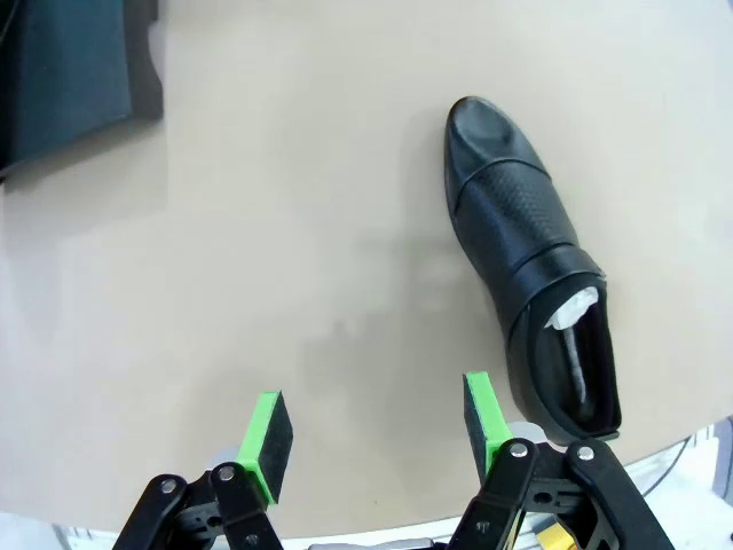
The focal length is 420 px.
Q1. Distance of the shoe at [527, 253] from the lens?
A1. That's 25.7 centimetres.

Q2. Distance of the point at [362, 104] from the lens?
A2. That's 32.3 centimetres.

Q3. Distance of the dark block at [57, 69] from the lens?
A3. That's 24.2 centimetres.

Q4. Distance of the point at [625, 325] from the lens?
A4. That's 33.1 centimetres.

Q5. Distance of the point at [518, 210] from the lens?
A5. That's 27.0 centimetres.

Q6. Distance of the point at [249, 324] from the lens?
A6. That's 32.5 centimetres.

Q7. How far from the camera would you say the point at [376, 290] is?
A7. The camera is 32.6 centimetres from the point at [376, 290].

